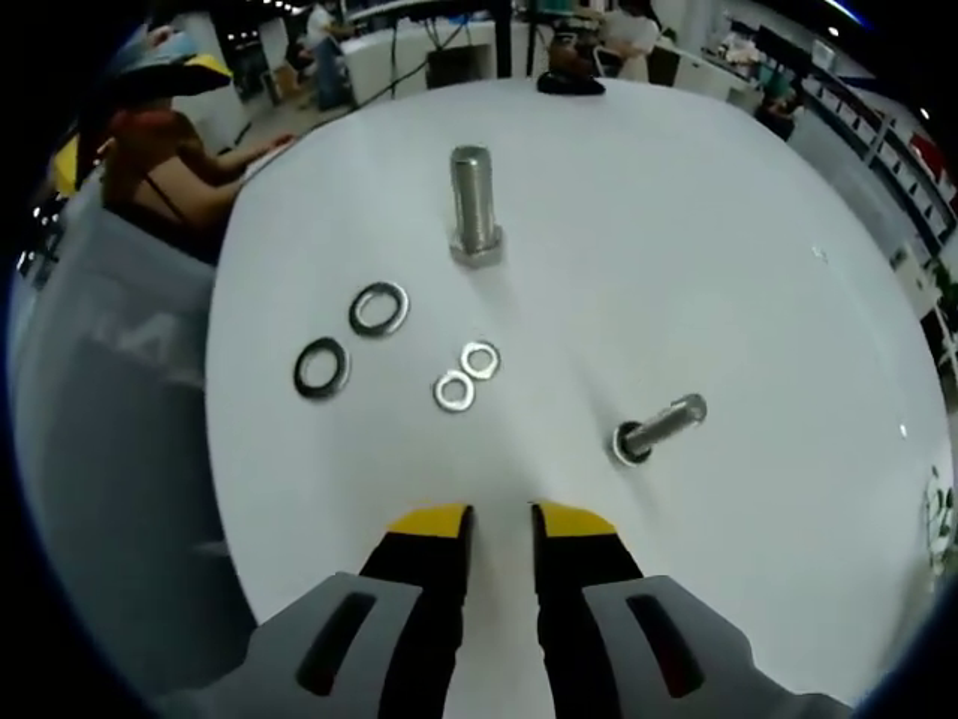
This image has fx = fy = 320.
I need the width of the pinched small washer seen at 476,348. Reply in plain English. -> My estimate is 1.9 cm.
